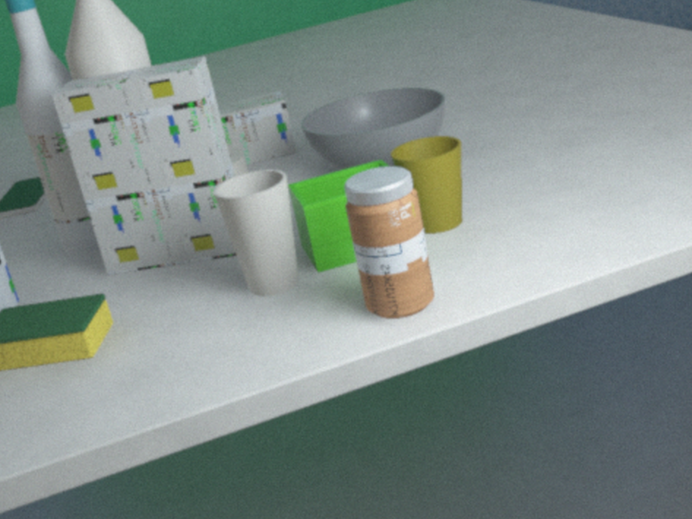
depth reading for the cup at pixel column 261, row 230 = 0.942m
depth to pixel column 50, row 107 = 1.118m
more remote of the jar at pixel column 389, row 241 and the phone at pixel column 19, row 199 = the phone
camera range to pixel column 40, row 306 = 0.975m
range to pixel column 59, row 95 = 1.027m
